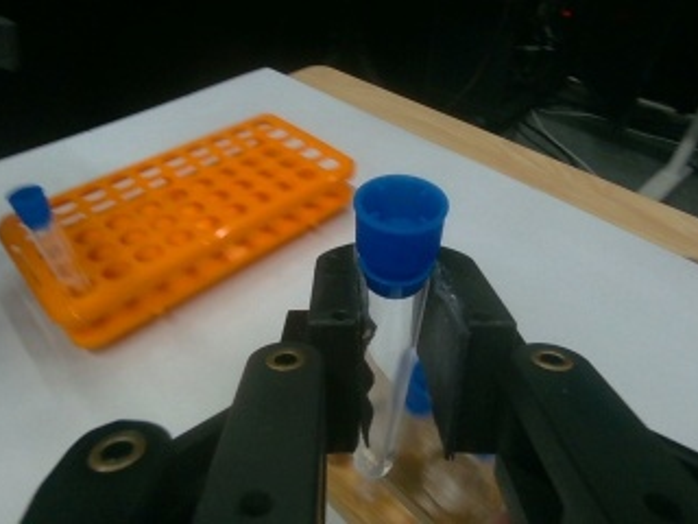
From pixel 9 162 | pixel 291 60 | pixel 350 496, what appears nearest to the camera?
pixel 350 496

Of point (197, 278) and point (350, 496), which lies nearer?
point (350, 496)

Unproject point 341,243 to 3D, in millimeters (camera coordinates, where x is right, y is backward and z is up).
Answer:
(-6, -388, 15)

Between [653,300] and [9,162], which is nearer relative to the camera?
[653,300]

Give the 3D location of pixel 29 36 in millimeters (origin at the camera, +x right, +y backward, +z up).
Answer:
(-618, -902, 437)

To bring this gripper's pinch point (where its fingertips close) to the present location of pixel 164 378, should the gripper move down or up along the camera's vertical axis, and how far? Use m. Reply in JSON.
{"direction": "down", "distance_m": 0.066}

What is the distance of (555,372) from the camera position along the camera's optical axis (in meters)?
0.07

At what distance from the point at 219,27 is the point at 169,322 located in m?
1.18

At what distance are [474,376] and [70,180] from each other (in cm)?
48.1

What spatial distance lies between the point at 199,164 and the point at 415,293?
0.34 m

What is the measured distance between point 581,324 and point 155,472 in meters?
0.33

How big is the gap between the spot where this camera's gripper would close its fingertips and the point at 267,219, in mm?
242

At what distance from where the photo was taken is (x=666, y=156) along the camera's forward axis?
5.515ft

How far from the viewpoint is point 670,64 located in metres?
1.79

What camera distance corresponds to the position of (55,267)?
0.26 m

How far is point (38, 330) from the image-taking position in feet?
1.04

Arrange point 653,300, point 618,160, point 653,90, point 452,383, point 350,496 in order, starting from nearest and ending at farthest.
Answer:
point 452,383, point 350,496, point 653,300, point 618,160, point 653,90

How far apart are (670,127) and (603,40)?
429mm

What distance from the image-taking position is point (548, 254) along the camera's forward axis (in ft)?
1.25

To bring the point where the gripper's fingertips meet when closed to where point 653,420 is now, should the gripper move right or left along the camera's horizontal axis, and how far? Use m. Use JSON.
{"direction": "right", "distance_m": 0.170}

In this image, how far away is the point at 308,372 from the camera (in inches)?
2.54

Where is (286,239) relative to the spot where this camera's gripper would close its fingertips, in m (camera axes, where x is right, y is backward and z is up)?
(-0.056, -0.256, 0.024)

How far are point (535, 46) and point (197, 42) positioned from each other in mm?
1163

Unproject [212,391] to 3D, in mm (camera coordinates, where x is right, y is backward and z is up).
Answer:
(-83, -287, -79)

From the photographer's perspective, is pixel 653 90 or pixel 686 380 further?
pixel 653 90

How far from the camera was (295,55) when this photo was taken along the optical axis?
1.54m

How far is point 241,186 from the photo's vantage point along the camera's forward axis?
0.37 metres
